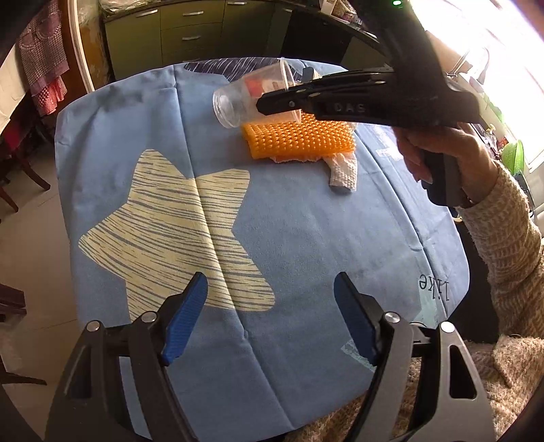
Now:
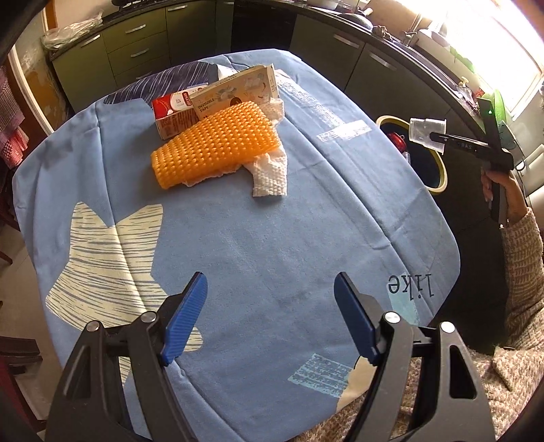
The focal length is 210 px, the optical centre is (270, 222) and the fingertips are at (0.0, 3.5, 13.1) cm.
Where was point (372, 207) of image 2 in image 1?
[412, 216]
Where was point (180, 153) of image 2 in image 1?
[277, 131]
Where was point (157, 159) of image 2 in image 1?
[254, 130]
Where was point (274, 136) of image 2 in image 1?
[352, 141]
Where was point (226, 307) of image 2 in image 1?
[301, 272]
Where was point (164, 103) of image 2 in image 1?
[256, 85]
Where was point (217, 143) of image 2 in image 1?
[310, 133]
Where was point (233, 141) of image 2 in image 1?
[322, 135]
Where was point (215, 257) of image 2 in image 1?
[296, 227]
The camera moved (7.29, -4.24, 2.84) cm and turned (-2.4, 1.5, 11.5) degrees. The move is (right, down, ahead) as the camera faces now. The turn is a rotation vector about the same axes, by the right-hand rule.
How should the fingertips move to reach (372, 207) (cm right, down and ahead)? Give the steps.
Match in image 1: (412, 216)
Lens distortion: too large to triangulate
Depth ≈ 24.0 cm
Right of the camera ≈ 12.9 cm
Down from the camera ≈ -2.0 cm
From the fingertips = (right, down, depth) − fingertips = (12.9, -2.0, 24.0) − (0.0, 3.5, 13.1) = (12.9, -5.5, 10.9) cm
Between the fingers? no
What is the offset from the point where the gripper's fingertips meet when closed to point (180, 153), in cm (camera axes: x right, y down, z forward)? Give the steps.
Match in image 1: (277, 131)
Lens distortion: too large to triangulate
Depth ≈ 19.5 cm
Right of the camera ≈ -9.4 cm
Down from the camera ≈ -7.2 cm
From the fingertips = (right, down, depth) − fingertips = (-9.4, -7.2, 19.5) − (0.0, 3.5, 13.1) = (-9.4, -10.7, 6.4) cm
Between the fingers? no
